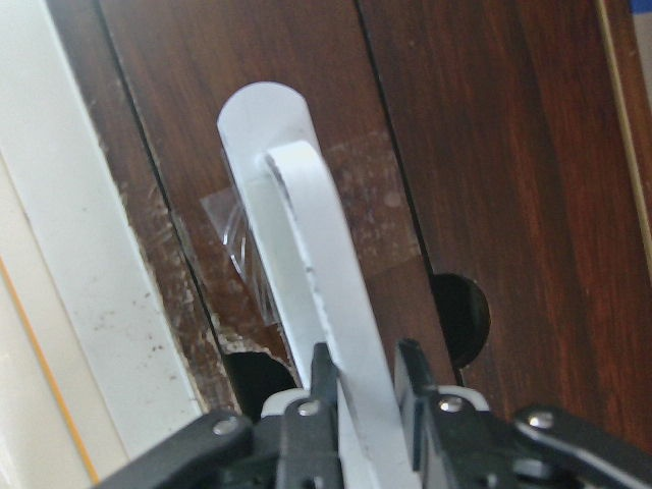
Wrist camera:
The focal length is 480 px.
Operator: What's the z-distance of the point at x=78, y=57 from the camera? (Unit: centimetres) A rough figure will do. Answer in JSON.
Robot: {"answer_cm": 14}
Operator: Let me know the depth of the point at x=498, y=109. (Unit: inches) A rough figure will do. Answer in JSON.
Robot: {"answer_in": 7}
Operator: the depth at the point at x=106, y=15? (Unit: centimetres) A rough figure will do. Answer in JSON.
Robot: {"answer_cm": 14}
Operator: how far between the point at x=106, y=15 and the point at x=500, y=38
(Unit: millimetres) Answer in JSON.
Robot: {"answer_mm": 135}
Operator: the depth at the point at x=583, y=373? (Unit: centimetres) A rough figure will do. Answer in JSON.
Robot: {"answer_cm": 20}
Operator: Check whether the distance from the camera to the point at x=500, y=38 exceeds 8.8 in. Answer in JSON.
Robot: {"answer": false}
